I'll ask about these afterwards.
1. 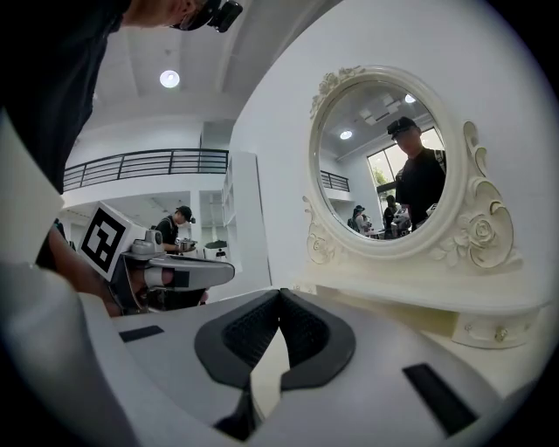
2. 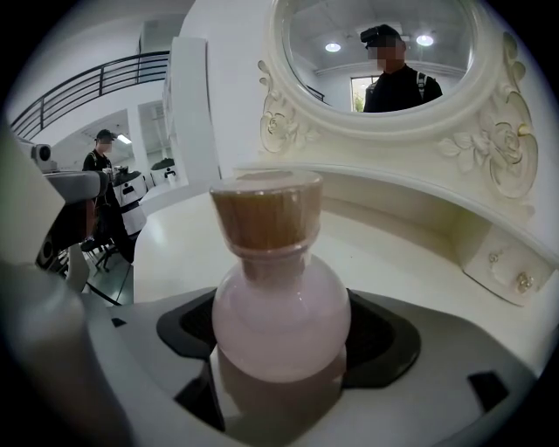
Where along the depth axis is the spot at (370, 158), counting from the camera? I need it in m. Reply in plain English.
Its depth is about 0.21 m.
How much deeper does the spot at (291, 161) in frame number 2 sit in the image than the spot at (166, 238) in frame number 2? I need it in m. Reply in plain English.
0.14 m more distance.
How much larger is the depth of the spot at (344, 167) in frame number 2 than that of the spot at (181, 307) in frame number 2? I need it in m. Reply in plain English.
Close to 0.10 m.
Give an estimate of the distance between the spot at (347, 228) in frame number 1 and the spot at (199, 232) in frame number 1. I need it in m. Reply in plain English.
Best guess: 3.05 m.
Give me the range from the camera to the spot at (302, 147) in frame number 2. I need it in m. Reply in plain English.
Looks like 0.31 m.
